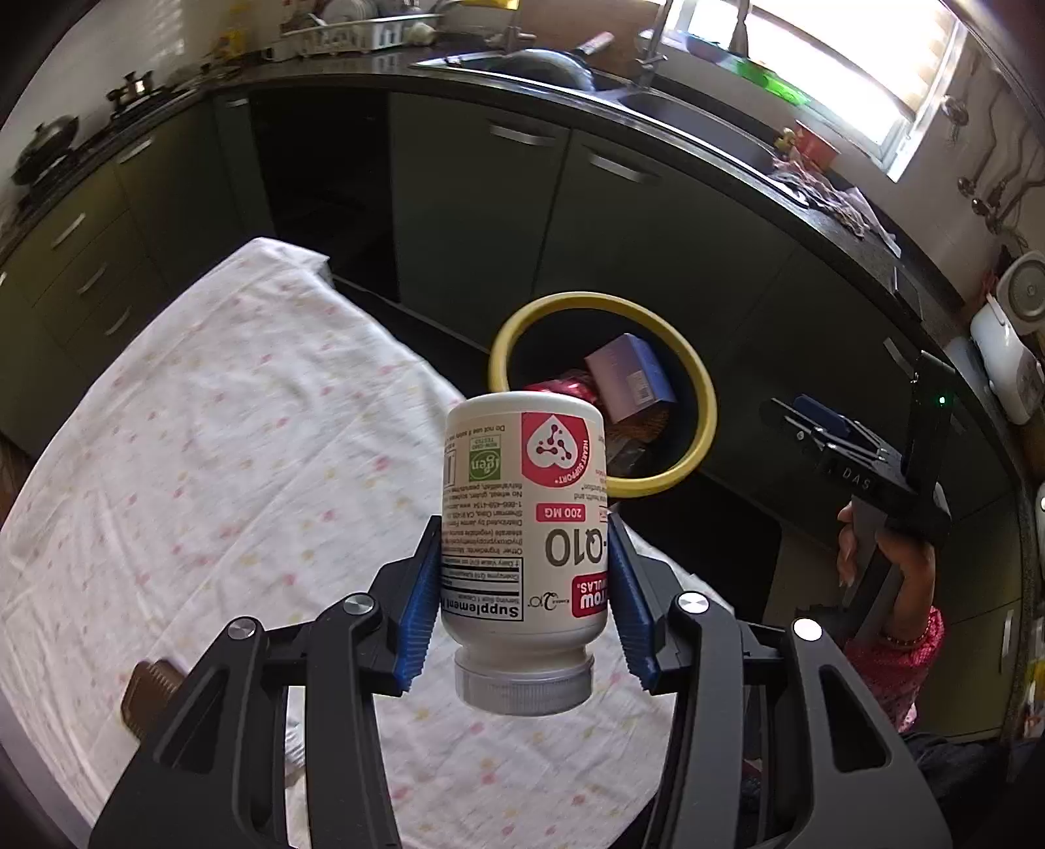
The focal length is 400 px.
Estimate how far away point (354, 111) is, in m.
0.629
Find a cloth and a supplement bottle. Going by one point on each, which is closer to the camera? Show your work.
Cloth: at (255, 455), depth ≈ 24.6 cm
Supplement bottle: at (524, 461), depth ≈ 9.6 cm
Depths: 9.6 < 24.6
Answer: supplement bottle
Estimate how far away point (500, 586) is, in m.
0.091
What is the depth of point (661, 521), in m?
1.025
